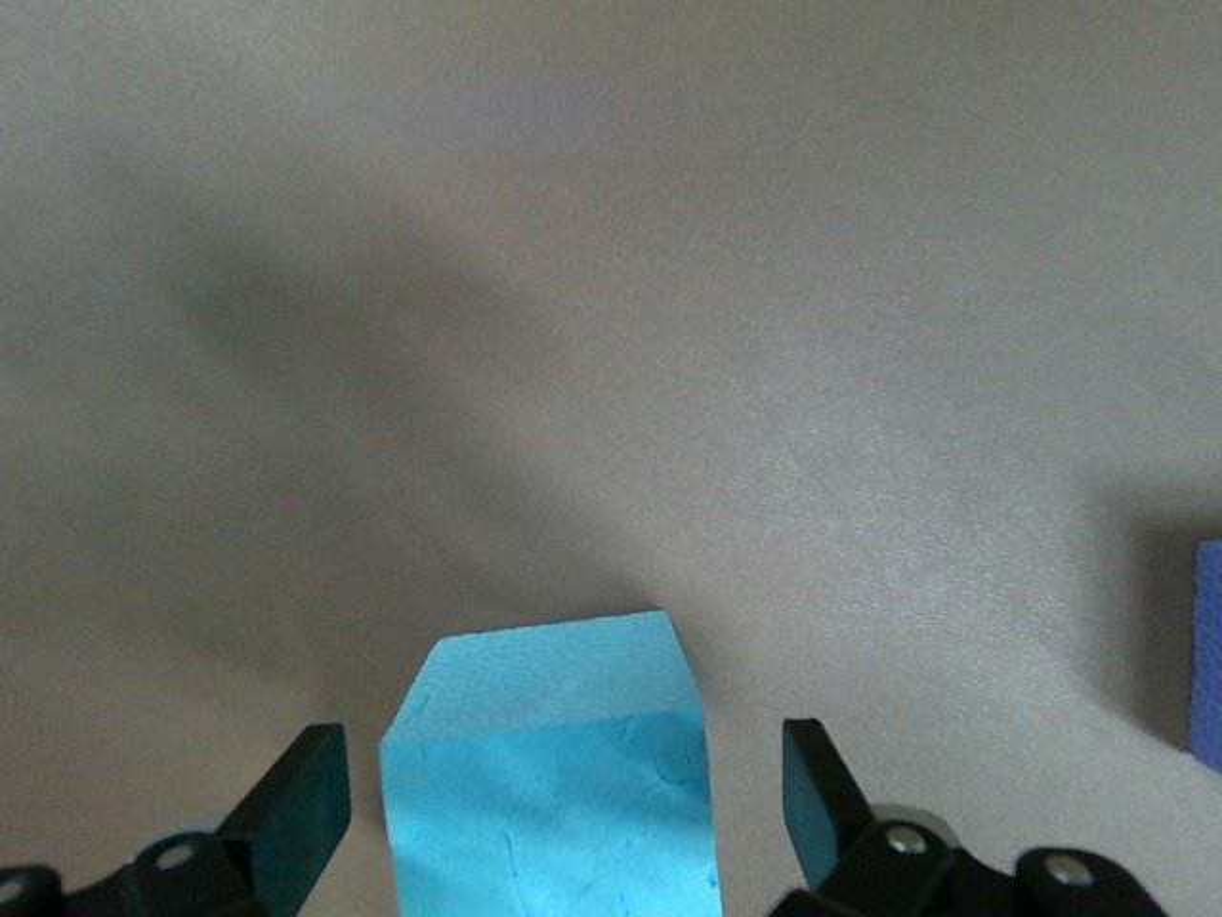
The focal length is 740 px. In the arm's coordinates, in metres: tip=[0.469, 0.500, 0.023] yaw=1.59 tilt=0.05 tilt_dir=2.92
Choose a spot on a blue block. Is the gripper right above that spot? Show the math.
Blue block: at (550, 765)
Spot straight below the gripper: (566, 730)
Offset right in the picture ≈ -0.001 m
Offset up in the picture ≈ 0.007 m, ignoring height (the point only appears below the landing spot because of the viewpoint)
Picture right, in the arm's axes = (cos(yaw), sin(yaw)) = (cos(1.59), sin(1.59)) = (-0.019, 1.000)
Picture up, in the arm's axes = (-sin(yaw), cos(yaw)) = (-1.000, -0.019)
Move = offset right · picture right + offset up · picture up = -0.001 · (-0.019, 1.000) + 0.007 · (-1.000, -0.019) = (-0.007, -0.001) m
Target = tip + move = (0.469, 0.500) + (-0.007, -0.001) = (0.462, 0.499) m
Length of the move = √((-0.007)² + (-0.001)²) = 0.007 m
Lined up (within 0.02 m)? 0.007 < 0.02, so yes
